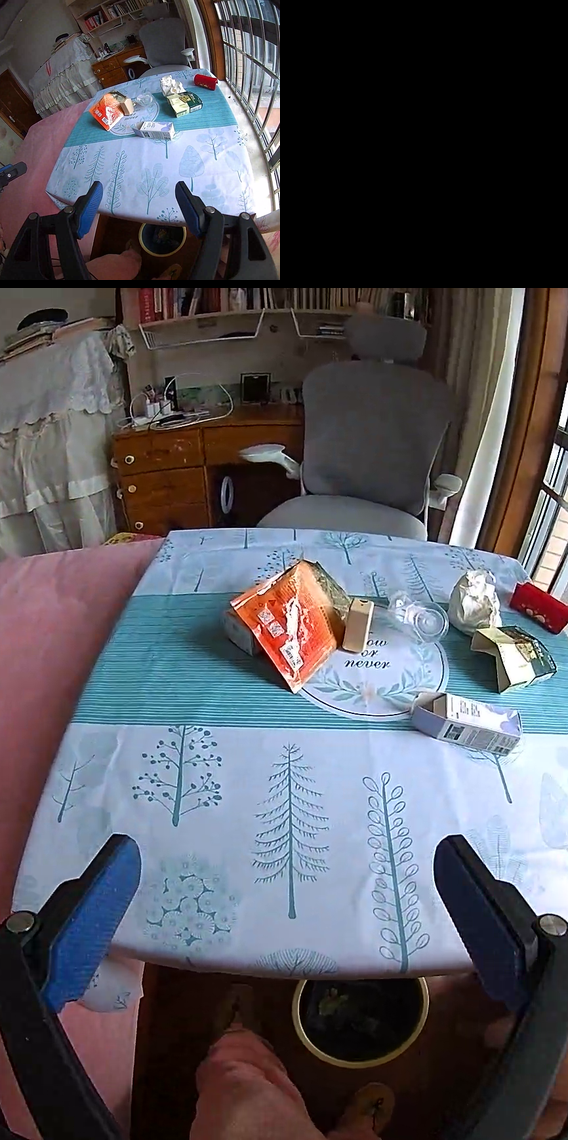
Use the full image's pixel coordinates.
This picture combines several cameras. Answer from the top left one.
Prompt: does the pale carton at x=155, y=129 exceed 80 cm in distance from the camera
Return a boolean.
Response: False

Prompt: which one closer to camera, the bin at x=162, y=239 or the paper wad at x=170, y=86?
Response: paper wad

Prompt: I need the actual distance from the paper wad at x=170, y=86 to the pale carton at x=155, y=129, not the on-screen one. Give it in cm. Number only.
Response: 18.9

